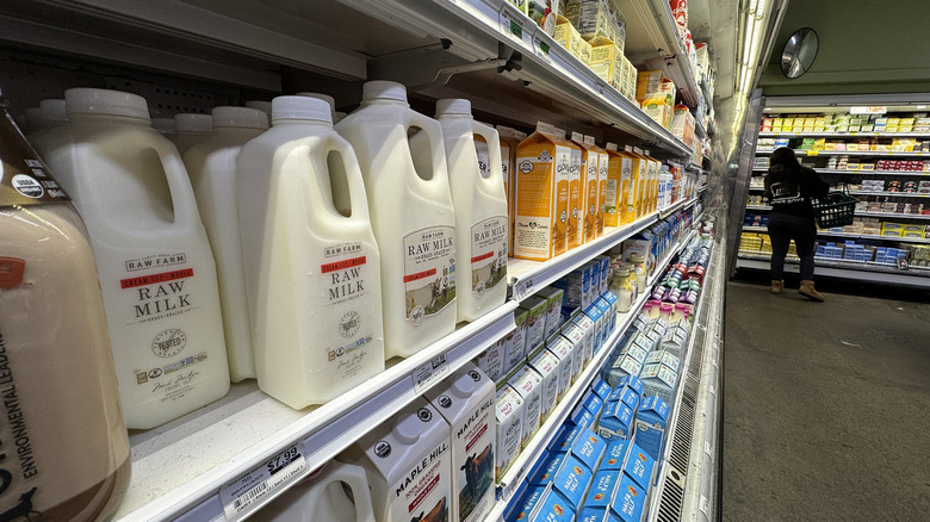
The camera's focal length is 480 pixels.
Is the white jug cap near (105,103) less than 20 cm away from where the picture was taken? Reply YES or NO. NO
How much further from the lens than the white milk jug near (143,255) is the surface at (402,243)? 7.9 cm
What's the camera depth reading for the surface at (110,103)? 31.4 cm
